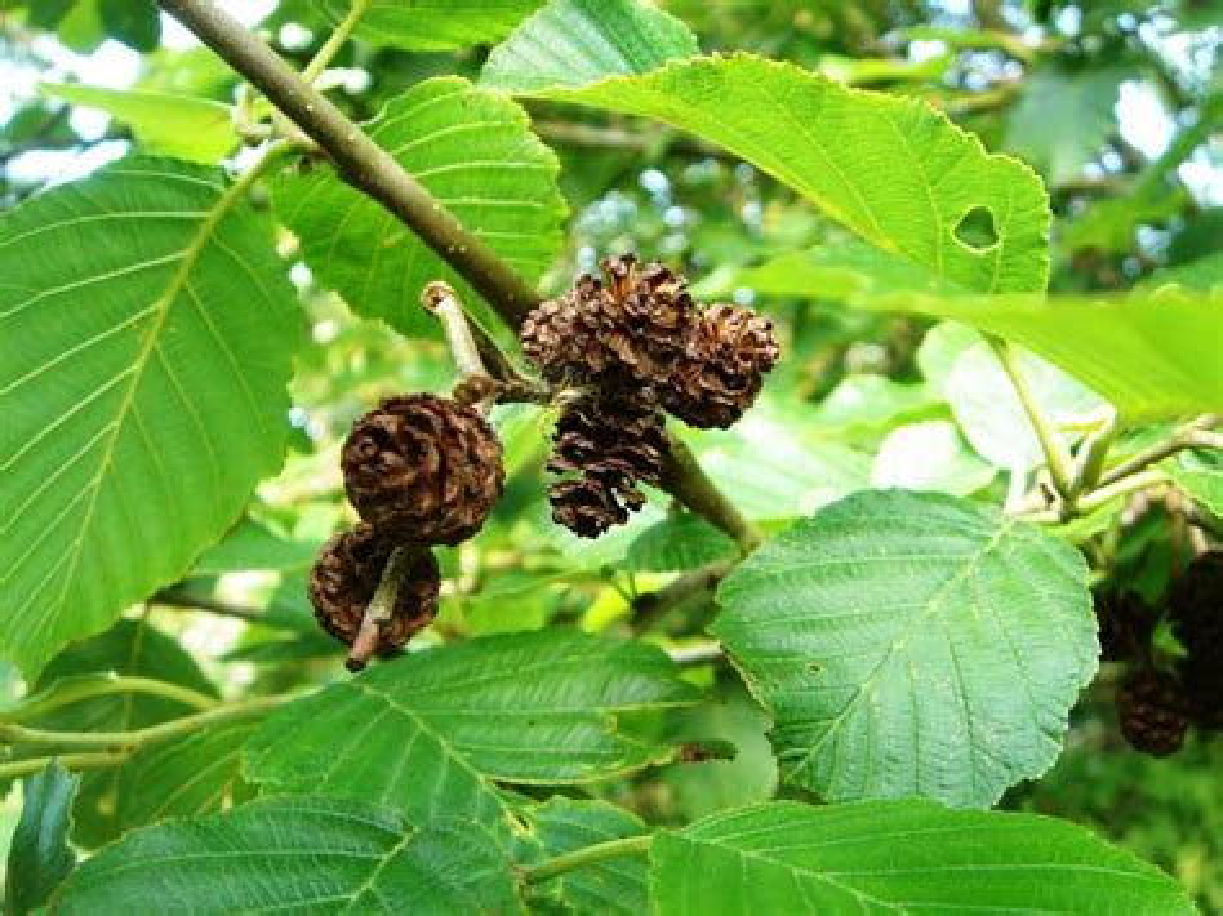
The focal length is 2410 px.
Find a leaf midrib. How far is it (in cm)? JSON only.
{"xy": [145, 359], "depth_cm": 28.3}
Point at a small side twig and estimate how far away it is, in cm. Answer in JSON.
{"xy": [380, 607], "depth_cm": 21.2}
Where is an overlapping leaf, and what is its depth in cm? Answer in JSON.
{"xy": [852, 161], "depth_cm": 23.6}
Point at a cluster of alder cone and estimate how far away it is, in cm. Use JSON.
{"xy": [589, 463], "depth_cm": 22.1}
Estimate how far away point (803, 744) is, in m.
0.241
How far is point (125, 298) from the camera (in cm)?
28.0
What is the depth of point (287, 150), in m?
0.265
